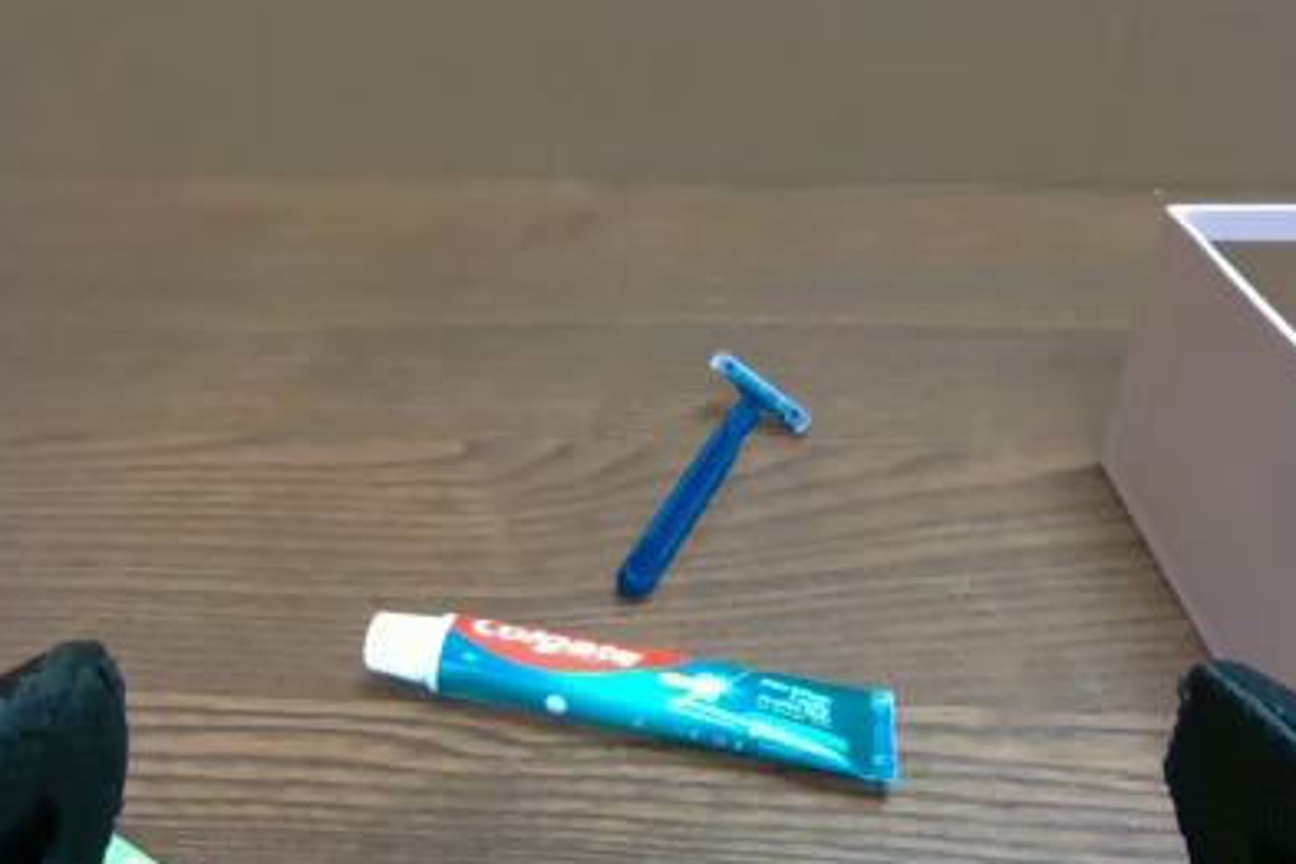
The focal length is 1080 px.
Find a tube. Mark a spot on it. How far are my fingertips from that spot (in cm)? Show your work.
Where the fingertips would meet: pixel (647, 698), depth ≈ 9.5 cm
Tube: pixel (700, 700), depth ≈ 28.0 cm
Ahead = object depth - fingertip depth = 28.0 - 9.5 = 18.5 cm
Right of the fingertips ≈ 1.2 cm
Down from the fingertips ≈ 6.6 cm
Distance = √(ahead² + right² + down²) = √(18.5² + 1.2² + 6.6²) = 19.7 cm
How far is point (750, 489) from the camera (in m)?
0.378
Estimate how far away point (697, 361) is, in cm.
45.2
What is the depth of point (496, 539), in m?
0.355
